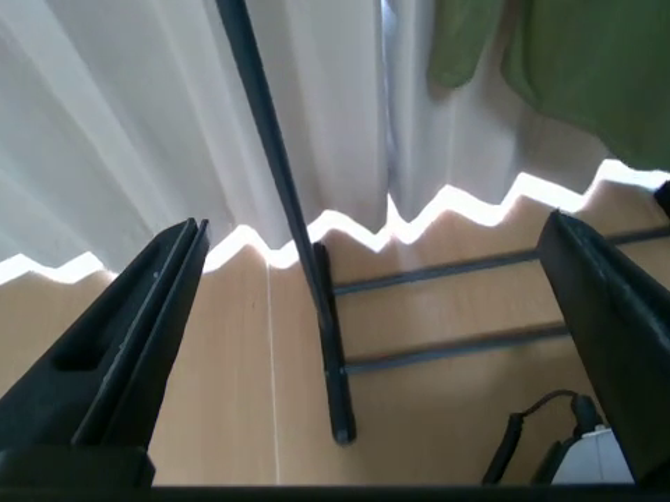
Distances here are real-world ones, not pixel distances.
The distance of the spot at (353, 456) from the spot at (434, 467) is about 13.5cm.
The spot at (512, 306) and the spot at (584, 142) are 32.9cm apart.
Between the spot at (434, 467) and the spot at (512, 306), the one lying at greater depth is the spot at (512, 306).
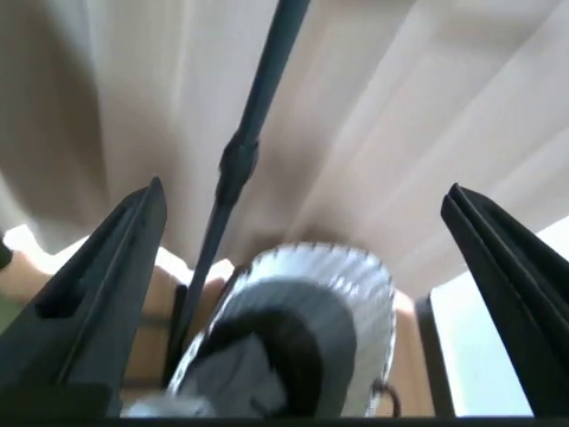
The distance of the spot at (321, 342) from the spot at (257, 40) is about 71.7cm.
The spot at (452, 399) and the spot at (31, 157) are 118.3cm apart.
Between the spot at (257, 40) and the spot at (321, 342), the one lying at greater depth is the spot at (321, 342).
